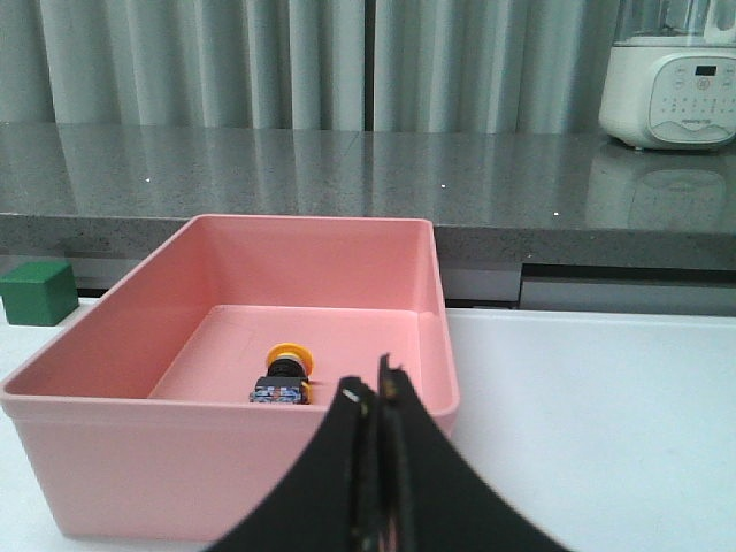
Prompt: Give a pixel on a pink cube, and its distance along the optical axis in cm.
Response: I can't see the pink cube here.

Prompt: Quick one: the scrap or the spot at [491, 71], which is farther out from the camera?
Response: I can't find the scrap in this picture.

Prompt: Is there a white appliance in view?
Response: yes

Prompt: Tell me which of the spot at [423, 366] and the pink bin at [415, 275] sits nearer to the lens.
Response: the spot at [423, 366]

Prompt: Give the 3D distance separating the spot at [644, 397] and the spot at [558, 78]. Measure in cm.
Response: 82.3 centimetres

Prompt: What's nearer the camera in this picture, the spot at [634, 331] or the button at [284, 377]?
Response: the button at [284, 377]

